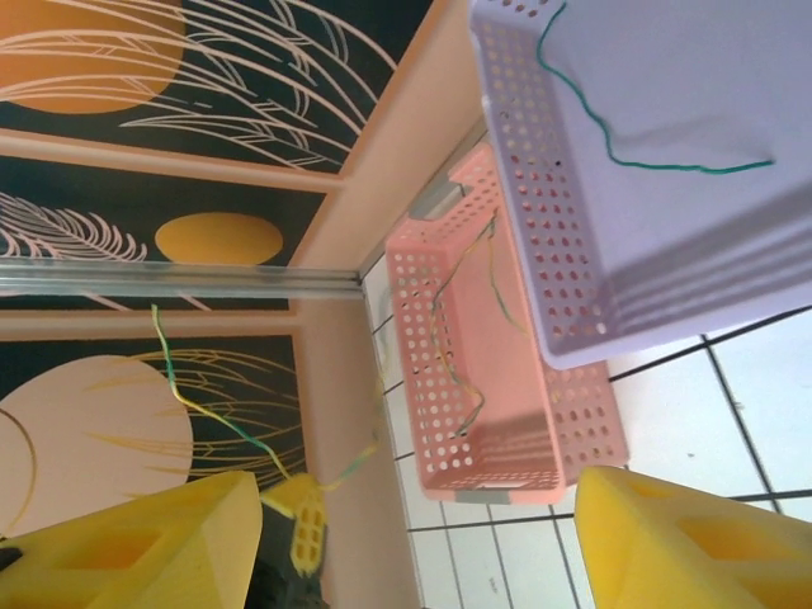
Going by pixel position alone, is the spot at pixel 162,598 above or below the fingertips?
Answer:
In the shot, the spot at pixel 162,598 is below the fingertips.
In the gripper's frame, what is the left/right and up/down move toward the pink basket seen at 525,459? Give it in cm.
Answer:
It's 11.6 cm right and 28.1 cm down.
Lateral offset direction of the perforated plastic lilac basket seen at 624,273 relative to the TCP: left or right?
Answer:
Going by the photo, right.
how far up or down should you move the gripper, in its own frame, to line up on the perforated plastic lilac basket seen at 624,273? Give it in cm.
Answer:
It's 7.8 cm down in the gripper's frame.
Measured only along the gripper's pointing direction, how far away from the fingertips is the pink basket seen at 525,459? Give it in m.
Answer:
0.309 m from the fingertips.
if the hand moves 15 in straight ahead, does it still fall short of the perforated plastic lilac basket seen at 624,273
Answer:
No
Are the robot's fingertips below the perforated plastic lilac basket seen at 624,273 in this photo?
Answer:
Yes.
